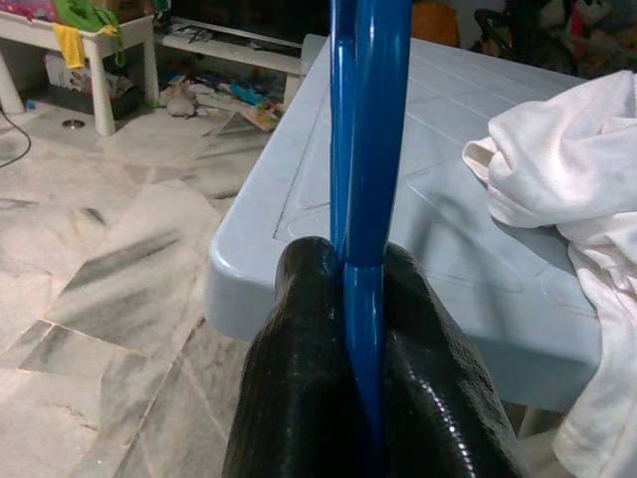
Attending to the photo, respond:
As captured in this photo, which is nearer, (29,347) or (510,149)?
(510,149)

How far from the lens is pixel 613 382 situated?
194 mm

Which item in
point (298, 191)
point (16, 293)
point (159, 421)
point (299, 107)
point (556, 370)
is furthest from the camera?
point (16, 293)

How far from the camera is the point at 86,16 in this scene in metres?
1.48

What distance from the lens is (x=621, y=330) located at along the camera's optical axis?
21.0 centimetres

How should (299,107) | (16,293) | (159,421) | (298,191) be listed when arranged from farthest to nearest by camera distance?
(16,293) > (159,421) > (299,107) > (298,191)

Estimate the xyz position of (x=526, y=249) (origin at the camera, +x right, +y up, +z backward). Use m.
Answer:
(0.129, -0.008, -0.253)

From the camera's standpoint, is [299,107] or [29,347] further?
[29,347]

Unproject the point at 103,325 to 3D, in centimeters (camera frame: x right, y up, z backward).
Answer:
(-54.1, -22.1, -100.7)

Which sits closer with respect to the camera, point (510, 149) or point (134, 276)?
point (510, 149)

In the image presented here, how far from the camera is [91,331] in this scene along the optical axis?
38.90 inches

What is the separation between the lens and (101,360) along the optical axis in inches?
36.80

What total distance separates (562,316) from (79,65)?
179.2 centimetres

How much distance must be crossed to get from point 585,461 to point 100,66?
1822mm

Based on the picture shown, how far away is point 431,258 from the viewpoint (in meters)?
0.23

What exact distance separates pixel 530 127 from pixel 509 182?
4.8cm

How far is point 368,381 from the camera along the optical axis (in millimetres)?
61

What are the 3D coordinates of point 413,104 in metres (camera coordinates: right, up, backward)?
(0.104, 0.147, -0.446)

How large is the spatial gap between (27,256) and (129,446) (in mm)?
656

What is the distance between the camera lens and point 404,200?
270mm

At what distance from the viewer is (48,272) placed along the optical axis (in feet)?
3.61

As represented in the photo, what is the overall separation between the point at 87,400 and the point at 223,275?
875 millimetres

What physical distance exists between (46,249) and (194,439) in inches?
28.73
